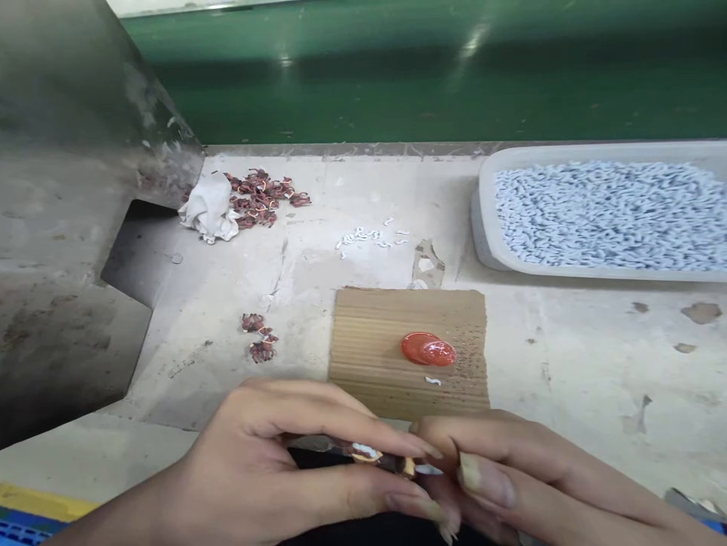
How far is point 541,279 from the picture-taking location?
0.988 feet

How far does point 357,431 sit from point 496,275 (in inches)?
9.49

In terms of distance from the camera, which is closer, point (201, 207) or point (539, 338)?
point (201, 207)

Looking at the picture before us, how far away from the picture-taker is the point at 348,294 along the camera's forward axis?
252mm

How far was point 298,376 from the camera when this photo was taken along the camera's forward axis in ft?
0.735

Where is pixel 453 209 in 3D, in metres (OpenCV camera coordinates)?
(0.091, -0.092, 0.308)

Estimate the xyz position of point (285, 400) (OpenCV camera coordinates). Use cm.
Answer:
(-3.7, 8.3, 10.9)

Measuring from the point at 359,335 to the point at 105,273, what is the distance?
31.7cm

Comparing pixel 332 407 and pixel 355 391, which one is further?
pixel 355 391

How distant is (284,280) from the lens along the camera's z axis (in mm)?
248

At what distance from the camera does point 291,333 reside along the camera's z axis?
0.766ft

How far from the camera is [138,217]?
239 mm

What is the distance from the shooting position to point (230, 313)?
22.6cm

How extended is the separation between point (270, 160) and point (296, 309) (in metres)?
0.252

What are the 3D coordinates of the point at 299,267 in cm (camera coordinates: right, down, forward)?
(-7.0, -0.7, 25.6)

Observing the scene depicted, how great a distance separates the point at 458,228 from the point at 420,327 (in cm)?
14.7

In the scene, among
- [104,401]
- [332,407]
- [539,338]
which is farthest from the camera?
[539,338]

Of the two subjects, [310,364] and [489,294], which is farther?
[489,294]

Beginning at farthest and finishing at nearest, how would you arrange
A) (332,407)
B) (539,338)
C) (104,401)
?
(539,338), (104,401), (332,407)

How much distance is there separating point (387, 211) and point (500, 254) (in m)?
0.123

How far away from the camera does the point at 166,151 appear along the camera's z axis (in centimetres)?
19.9

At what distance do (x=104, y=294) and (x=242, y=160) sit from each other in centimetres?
26.6

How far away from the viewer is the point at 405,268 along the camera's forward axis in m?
0.277
